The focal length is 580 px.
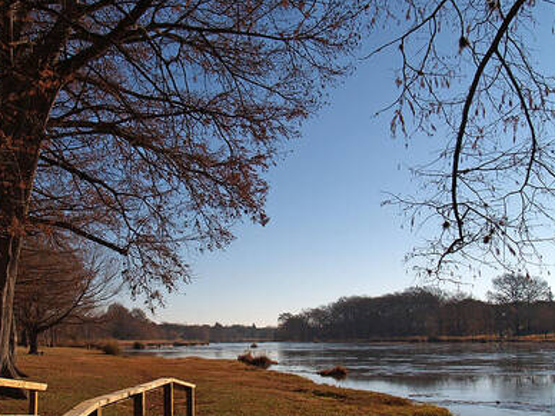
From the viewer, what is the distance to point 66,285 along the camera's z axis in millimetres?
29330

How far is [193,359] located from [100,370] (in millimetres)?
19135

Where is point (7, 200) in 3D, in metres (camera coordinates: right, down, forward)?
(-4.70, -0.12, 9.88)

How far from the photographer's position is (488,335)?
262ft

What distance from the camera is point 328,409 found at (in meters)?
13.8

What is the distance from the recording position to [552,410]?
54.2 feet

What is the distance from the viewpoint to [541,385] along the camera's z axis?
23.1 metres

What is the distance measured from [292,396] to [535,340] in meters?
58.5

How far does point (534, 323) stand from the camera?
73297 mm

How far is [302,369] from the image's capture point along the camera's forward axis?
3549 cm

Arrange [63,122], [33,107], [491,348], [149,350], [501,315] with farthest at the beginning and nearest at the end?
[149,350], [491,348], [63,122], [33,107], [501,315]

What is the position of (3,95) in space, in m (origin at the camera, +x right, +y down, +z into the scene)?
(-5.14, -2.11, 10.78)

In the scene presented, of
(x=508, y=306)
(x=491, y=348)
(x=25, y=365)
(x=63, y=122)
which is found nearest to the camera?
(x=508, y=306)

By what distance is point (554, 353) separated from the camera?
4338 centimetres

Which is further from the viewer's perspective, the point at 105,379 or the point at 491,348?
the point at 491,348

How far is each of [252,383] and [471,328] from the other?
62.5 meters

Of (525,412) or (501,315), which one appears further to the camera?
(525,412)

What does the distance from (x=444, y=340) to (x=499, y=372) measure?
175 ft

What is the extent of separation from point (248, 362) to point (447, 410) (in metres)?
25.4

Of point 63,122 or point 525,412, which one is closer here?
point 63,122

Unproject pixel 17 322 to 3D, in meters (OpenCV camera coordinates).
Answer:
(-15.78, 6.95, 33.98)

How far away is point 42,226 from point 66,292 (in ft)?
78.3

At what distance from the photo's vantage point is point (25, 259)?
24.3 m
